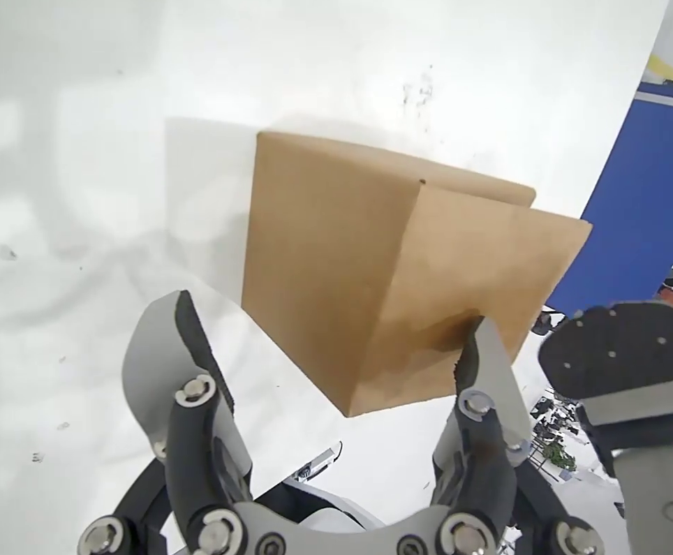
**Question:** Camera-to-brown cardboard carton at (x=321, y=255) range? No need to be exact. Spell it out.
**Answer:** eleven centimetres

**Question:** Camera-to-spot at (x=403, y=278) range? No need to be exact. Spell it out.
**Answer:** nine centimetres

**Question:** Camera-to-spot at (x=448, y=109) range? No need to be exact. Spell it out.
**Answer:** twenty centimetres

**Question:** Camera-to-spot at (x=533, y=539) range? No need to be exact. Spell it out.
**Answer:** six centimetres

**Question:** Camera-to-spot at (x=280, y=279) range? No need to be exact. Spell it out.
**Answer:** thirteen centimetres

